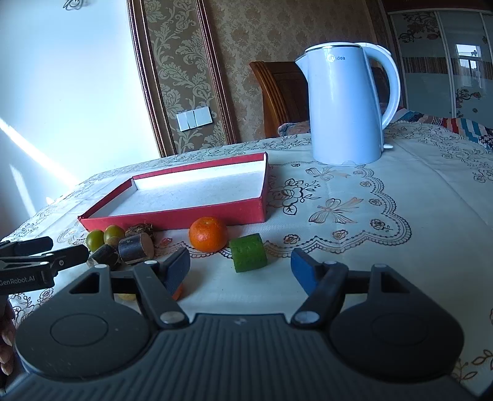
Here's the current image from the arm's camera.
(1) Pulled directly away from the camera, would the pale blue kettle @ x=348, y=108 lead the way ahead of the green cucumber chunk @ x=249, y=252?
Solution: Yes
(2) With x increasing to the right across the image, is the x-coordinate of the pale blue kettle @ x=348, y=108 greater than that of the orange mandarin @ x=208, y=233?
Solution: Yes
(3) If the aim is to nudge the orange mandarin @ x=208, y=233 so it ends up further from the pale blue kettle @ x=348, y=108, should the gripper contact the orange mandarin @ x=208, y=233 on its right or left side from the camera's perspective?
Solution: Right
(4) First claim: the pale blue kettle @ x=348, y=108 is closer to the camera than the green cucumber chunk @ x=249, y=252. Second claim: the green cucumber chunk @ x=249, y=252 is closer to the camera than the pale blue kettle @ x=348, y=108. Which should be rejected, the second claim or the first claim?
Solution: The first claim
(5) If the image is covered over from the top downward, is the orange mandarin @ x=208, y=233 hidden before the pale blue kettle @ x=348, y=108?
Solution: No
